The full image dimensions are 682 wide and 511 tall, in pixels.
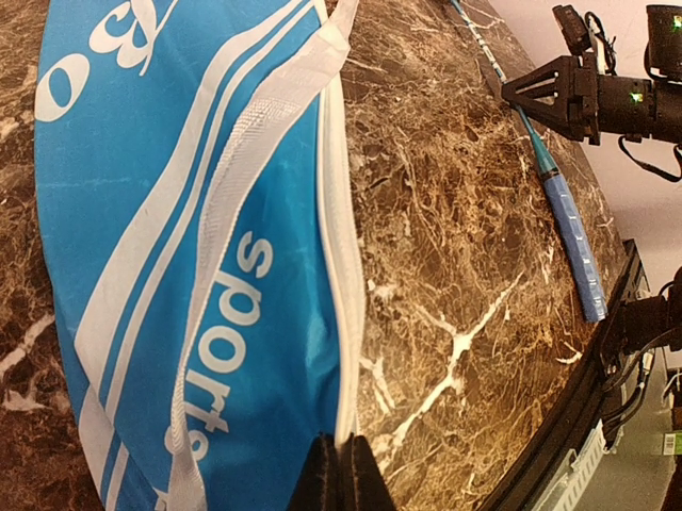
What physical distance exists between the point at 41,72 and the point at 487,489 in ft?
1.213

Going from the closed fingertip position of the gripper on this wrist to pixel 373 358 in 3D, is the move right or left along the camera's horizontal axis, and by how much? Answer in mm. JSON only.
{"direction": "right", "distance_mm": 20}

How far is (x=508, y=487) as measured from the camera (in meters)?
0.212

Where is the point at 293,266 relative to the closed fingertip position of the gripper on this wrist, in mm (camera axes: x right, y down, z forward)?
(-18, -50, 59)

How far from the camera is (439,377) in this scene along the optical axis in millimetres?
206

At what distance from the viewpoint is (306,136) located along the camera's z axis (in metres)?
0.182

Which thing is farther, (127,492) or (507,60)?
(507,60)

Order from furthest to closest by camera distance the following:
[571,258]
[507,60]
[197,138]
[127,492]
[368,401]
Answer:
[507,60] → [571,258] → [368,401] → [197,138] → [127,492]

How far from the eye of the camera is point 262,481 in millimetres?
130

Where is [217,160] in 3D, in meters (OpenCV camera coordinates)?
(-0.053, -0.045, 0.161)

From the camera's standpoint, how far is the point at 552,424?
9.86 inches

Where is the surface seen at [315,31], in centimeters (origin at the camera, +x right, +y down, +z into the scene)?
(-1.1, -15.6, 22.0)

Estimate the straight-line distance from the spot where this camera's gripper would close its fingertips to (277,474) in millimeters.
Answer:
57

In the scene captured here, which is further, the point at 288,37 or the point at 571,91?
the point at 571,91

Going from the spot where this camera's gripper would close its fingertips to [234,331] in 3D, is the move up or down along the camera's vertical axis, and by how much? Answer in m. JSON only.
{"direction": "up", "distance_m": 0.023}

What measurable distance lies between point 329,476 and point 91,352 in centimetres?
10.7

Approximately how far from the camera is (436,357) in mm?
209

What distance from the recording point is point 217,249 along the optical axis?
151mm

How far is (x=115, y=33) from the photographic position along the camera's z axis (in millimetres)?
148

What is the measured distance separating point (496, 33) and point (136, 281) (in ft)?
1.685

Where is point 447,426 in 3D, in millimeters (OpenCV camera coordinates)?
(70, 104, 200)

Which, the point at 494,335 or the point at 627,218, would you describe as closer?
the point at 494,335

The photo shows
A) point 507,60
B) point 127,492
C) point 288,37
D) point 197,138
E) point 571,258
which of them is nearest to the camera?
point 127,492

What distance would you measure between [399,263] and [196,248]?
11.7 cm

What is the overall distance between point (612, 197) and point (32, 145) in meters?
0.693

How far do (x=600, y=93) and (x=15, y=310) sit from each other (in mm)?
430

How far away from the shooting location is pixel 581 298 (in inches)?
12.44
